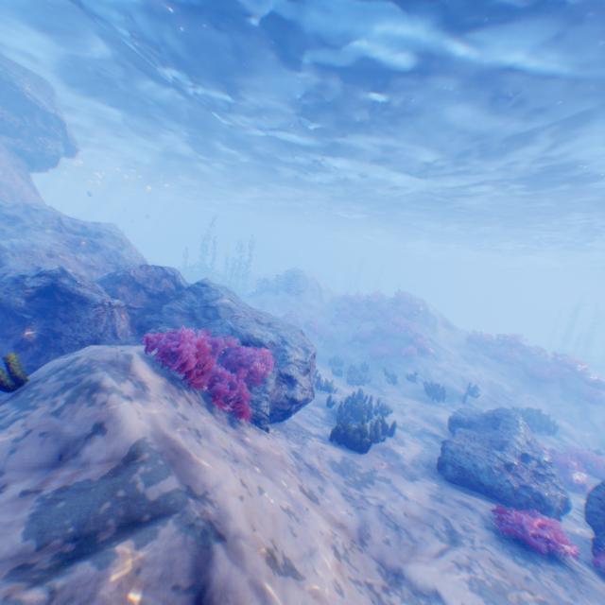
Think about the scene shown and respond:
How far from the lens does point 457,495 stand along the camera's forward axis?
6.85m

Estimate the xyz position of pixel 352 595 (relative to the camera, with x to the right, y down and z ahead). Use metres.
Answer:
(0.56, 3.31, 3.42)

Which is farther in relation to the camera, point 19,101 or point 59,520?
point 19,101

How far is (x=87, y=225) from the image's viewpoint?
1487 centimetres

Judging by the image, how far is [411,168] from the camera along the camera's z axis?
2002 cm

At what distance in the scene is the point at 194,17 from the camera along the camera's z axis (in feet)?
34.0

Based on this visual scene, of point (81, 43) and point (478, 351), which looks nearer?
point (81, 43)

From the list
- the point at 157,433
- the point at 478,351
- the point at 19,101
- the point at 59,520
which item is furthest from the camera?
the point at 478,351

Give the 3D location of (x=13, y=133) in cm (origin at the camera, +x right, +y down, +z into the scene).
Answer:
(-1539, -899, 1612)

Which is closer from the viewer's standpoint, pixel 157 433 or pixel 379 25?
pixel 157 433

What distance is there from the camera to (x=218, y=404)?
5621 mm

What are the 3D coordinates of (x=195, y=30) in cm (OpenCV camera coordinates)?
(-390, -989, 1101)

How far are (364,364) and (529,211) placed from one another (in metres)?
18.8

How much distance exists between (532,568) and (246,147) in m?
24.5

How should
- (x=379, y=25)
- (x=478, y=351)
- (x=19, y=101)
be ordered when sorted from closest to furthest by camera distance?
(x=379, y=25) < (x=19, y=101) < (x=478, y=351)

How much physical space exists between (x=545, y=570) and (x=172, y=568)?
5.90 meters

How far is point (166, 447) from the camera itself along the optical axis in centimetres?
327

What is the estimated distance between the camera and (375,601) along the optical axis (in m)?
3.68

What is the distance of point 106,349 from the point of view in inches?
196

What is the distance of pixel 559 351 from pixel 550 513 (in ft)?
129

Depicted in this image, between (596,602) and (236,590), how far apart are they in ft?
18.7

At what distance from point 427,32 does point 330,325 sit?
18.0 m

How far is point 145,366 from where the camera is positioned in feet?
14.9
